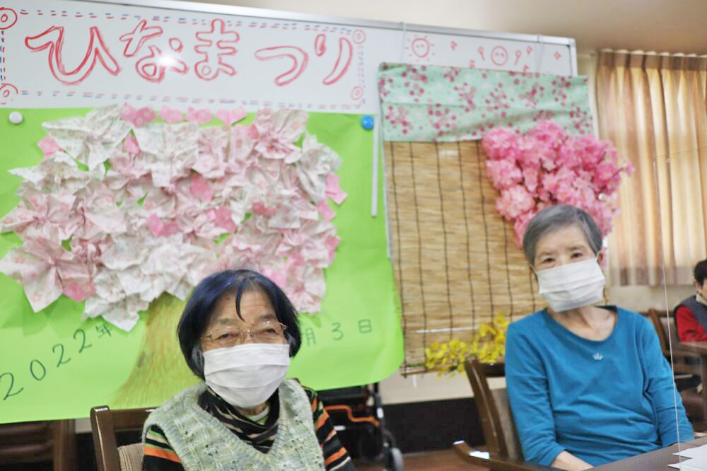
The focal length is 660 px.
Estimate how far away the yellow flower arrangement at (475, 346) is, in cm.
285.9
